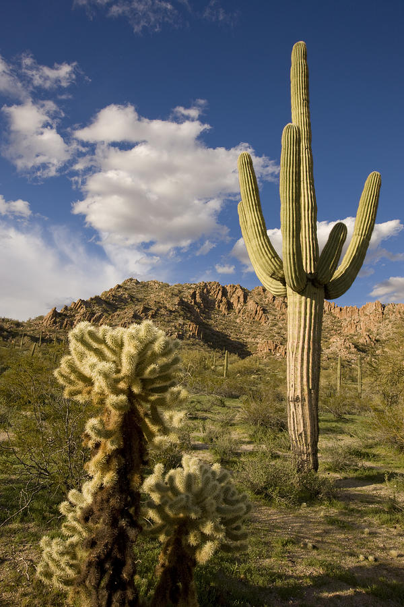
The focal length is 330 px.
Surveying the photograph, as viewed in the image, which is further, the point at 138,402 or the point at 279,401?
the point at 279,401

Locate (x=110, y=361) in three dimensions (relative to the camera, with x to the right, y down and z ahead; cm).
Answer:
(-66, 41, 237)

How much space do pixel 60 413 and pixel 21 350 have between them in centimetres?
2456

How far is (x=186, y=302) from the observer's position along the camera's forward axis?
6116 cm

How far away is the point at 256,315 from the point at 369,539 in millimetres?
62239

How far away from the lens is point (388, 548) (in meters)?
4.94

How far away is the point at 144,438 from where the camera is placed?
2410mm

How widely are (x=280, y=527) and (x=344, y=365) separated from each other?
30776 mm

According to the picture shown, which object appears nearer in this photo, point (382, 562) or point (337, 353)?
point (382, 562)

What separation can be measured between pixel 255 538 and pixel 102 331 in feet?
14.4

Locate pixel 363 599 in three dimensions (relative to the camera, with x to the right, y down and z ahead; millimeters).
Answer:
(1841, 3371, 3785)

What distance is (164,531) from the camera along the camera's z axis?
2555 millimetres

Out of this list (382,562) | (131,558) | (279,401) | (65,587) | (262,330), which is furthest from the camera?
(262,330)

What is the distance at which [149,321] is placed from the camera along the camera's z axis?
241 cm

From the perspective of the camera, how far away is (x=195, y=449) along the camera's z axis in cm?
901

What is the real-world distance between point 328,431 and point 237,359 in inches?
954

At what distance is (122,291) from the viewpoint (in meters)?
59.3

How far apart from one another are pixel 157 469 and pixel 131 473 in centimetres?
37

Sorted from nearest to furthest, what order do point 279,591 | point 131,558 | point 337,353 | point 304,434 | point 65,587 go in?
point 131,558
point 65,587
point 279,591
point 304,434
point 337,353

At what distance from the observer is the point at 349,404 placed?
56.6ft

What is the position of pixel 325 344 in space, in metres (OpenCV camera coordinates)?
(18.04, 6.05, 48.41)

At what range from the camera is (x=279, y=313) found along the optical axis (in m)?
67.1
